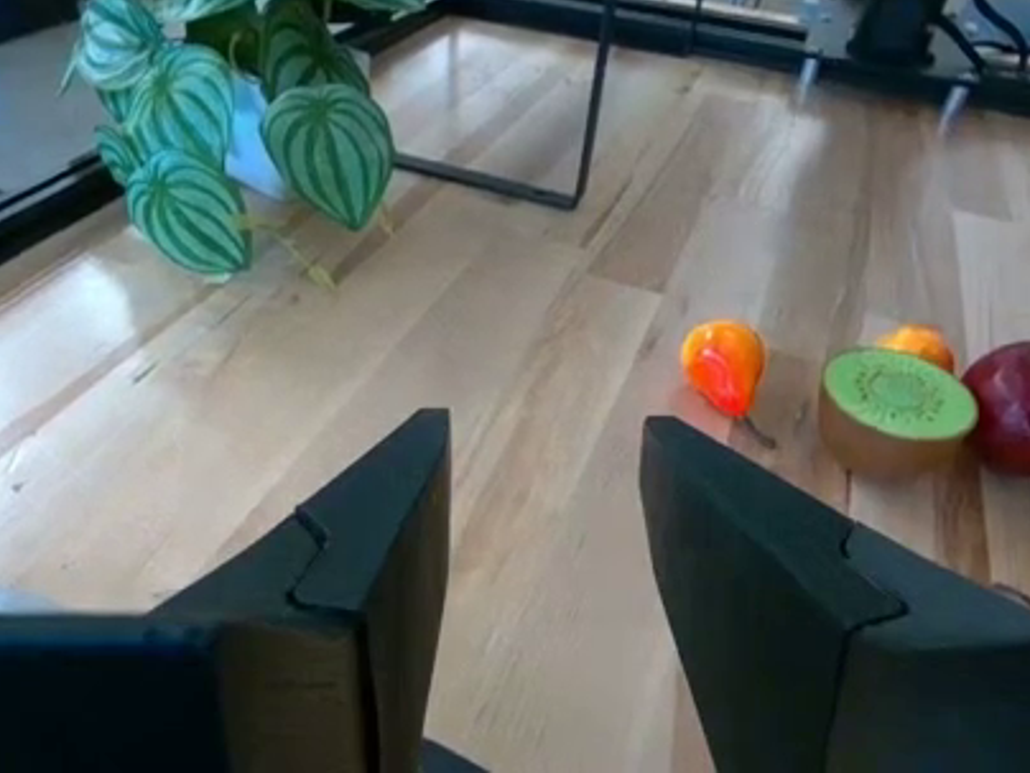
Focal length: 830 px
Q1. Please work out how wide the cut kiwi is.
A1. about 50 millimeters

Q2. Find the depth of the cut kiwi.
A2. about 280 millimeters

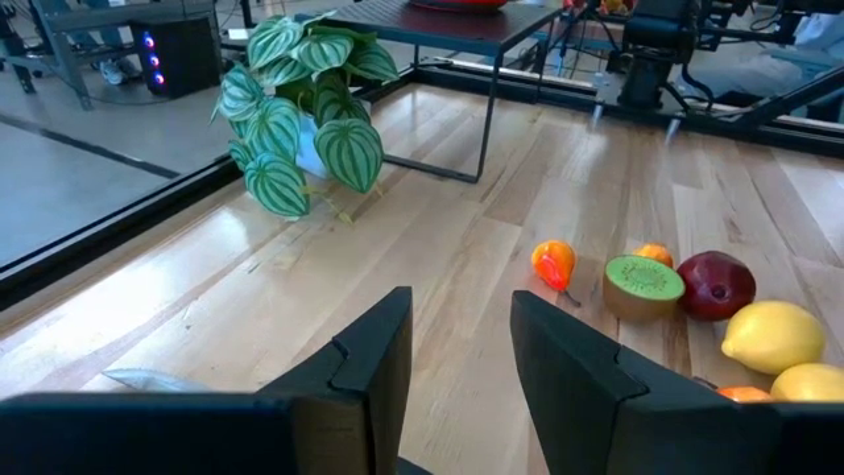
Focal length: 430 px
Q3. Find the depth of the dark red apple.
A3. about 280 millimeters

